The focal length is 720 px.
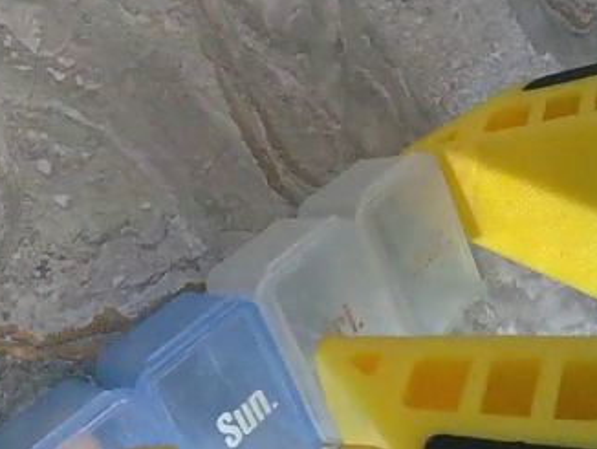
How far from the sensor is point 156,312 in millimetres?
143

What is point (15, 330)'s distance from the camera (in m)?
0.125

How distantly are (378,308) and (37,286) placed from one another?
0.226ft

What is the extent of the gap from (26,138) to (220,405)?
0.059 metres

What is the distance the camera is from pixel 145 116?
14.1cm

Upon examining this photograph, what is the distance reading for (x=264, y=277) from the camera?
134 mm

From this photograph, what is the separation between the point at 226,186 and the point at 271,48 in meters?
0.034

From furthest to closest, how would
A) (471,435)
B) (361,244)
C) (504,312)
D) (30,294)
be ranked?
(504,312), (361,244), (30,294), (471,435)

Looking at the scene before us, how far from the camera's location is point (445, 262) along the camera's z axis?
6.79 inches

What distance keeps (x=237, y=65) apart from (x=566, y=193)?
0.079 meters

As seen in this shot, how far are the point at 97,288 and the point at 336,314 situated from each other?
47 millimetres

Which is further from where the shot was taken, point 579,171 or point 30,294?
point 579,171

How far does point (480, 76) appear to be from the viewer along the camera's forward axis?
21.2 cm

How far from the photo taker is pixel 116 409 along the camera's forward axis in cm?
11.6

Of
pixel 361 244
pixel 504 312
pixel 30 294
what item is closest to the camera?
pixel 30 294

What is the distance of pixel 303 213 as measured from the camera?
0.532ft

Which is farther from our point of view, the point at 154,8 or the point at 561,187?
the point at 561,187

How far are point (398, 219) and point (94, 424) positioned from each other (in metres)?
0.078

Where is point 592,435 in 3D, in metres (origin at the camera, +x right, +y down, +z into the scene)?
(0.039, 0.028, 0.098)

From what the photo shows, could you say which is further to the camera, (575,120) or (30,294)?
(575,120)

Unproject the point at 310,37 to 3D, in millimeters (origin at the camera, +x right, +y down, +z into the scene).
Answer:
(3, -44, 169)

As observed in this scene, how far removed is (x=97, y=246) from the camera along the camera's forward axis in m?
0.135

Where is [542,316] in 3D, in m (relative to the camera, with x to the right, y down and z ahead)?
(0.077, 0.029, 0.235)
